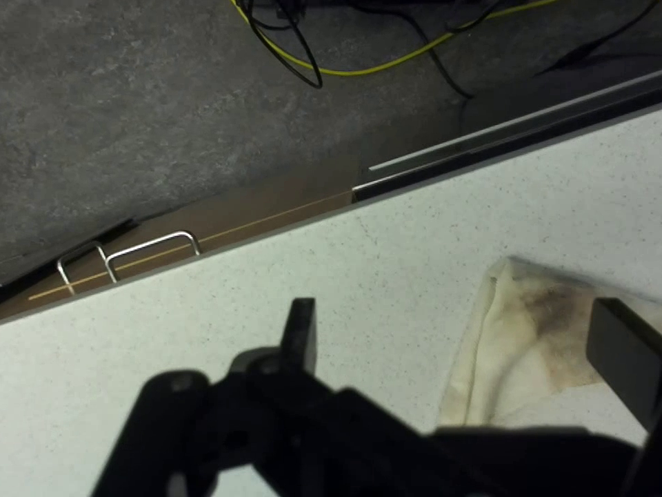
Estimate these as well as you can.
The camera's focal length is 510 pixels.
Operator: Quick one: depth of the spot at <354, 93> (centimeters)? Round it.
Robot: 129
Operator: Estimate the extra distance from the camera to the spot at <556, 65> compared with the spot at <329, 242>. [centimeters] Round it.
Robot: 78
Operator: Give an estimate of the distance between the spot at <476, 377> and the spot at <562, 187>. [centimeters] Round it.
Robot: 17
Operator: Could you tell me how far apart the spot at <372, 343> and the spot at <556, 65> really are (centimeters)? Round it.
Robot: 106
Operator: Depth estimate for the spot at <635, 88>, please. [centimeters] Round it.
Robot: 46
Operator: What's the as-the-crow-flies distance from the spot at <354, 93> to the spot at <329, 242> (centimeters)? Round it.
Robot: 94
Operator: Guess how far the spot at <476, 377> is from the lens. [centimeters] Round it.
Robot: 43
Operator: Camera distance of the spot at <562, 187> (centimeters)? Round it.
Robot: 40
